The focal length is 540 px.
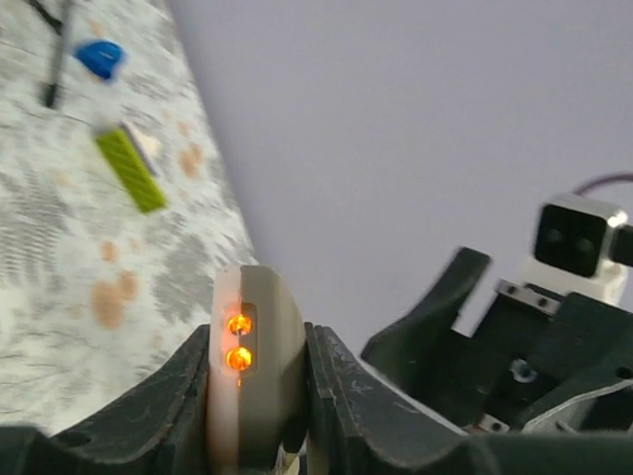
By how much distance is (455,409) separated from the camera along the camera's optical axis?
0.311 m

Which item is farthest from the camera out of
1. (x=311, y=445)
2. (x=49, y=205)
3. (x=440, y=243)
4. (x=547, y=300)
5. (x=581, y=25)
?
(x=440, y=243)

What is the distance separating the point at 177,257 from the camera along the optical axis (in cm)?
62.8

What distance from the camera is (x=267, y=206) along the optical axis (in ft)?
2.798

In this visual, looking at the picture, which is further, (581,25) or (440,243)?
(440,243)

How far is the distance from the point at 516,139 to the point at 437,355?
1.654 feet

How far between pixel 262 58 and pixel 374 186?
0.249m

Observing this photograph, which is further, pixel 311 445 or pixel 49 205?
pixel 49 205

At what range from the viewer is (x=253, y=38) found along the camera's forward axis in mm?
803

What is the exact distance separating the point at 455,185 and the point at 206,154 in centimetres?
35.5

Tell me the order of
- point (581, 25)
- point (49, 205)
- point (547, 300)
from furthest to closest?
point (581, 25)
point (49, 205)
point (547, 300)

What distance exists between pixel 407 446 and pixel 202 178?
0.706 m

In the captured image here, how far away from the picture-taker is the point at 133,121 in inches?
24.33

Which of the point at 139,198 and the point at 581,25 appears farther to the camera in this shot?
the point at 581,25

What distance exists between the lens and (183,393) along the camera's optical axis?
0.300 ft

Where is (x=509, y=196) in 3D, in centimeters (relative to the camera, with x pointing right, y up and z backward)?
(26.3, 5.5, -76.8)

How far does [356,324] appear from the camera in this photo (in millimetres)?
864

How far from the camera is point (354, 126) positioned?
0.797 meters

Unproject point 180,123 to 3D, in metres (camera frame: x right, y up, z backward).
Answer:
(-0.185, 0.154, -0.732)

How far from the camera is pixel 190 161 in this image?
0.729 m

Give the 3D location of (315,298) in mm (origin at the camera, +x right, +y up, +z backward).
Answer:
(-4, -99, -869)

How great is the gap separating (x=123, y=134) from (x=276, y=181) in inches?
12.97

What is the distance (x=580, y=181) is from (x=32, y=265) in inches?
26.22
